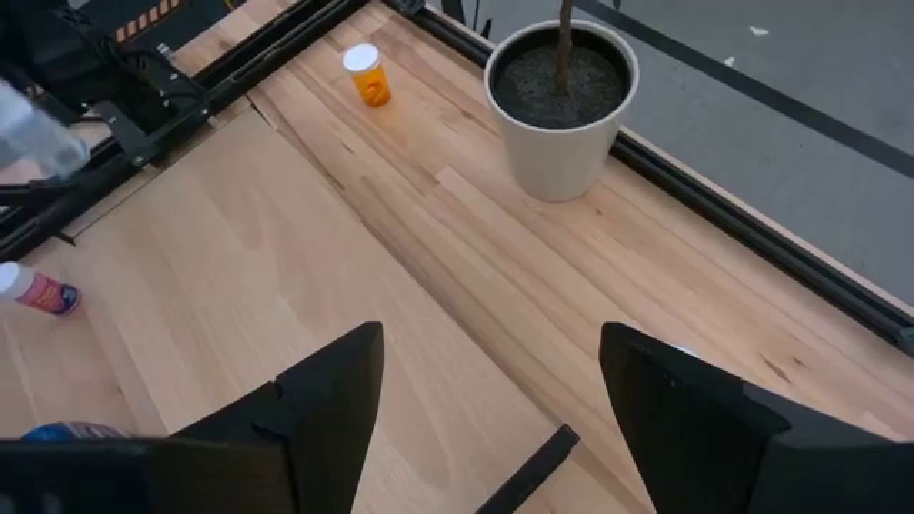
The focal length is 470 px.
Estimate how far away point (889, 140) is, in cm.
139.5
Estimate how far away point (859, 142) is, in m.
1.406
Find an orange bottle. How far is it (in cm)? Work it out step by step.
Location: (363, 56)
Edge pixels: (355, 46), (384, 103)
Size in the image = sqrt((384 - 355)**2 + (103 - 46)**2) = 64 px
Actual size ~ 7.6 cm
Depth = focal length * actual size / size in the image = 470 * 7.6 / 64 = 55.8 cm
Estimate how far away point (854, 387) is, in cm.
38.6
